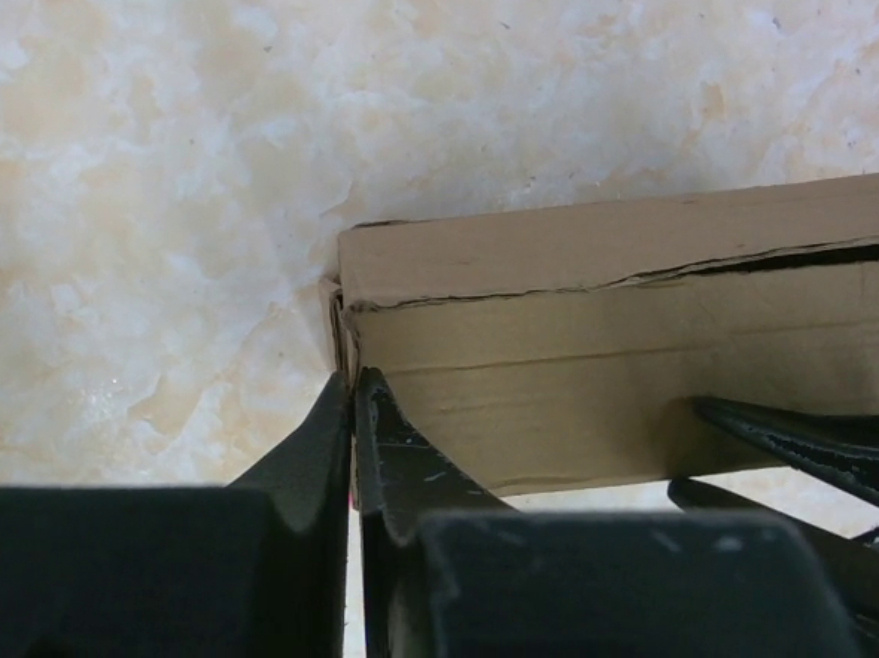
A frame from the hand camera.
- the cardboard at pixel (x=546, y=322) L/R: right
